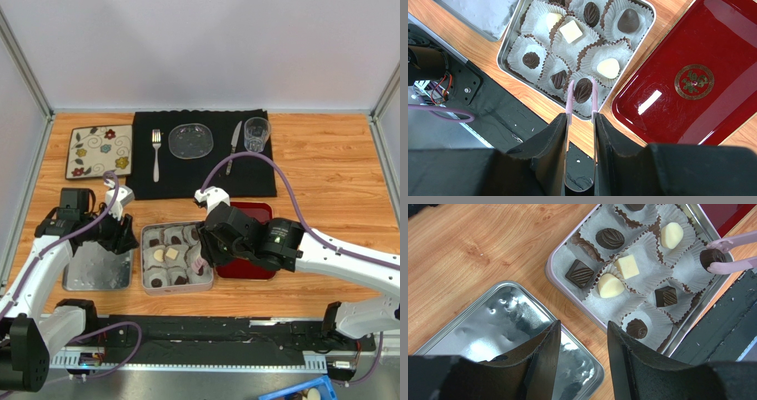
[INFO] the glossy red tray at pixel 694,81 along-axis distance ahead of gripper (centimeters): 10.9
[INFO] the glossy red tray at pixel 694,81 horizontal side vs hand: right
